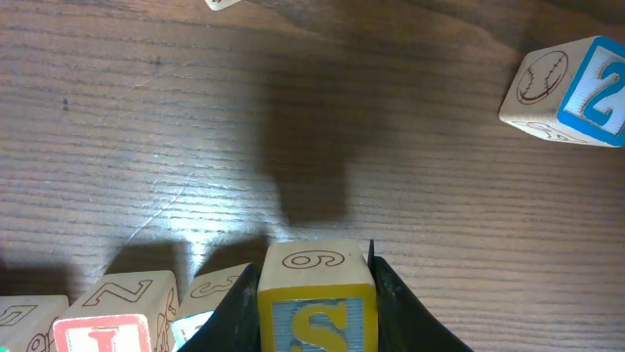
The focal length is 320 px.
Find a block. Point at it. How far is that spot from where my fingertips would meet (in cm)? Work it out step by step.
Where the fingertips would meet: at (308, 291), depth ~ 9.5 cm
Block: at (317, 311), depth ~ 8.0 cm
Forward = object depth - fingertip depth = 8.0 - 9.5 = -1.5 cm
Right of the fingertips ~ 0.2 cm
Down from the fingertips ~ 0.0 cm
Straight-line distance = sqrt(forward**2 + right**2 + down**2) = sqrt((-1.5)**2 + 0.2**2 + 0.0**2) = 1.5 cm
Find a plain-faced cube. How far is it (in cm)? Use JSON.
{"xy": [211, 285], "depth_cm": 12.5}
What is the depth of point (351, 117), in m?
0.129
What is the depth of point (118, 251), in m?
0.131
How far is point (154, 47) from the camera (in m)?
0.118
